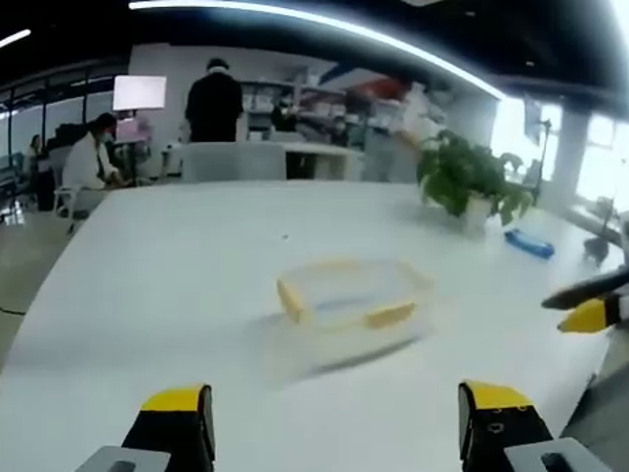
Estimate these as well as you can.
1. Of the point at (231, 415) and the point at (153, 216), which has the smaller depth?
Pretty sure it's the point at (231, 415).
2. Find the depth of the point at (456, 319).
Approximately 16.0 inches.
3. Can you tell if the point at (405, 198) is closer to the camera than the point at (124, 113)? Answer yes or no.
yes
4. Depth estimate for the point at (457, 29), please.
119.8 inches.
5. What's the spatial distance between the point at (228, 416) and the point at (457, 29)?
My estimate is 187.8 inches.
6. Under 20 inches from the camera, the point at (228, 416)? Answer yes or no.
yes
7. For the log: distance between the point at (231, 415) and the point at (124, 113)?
I get 121.2 inches.
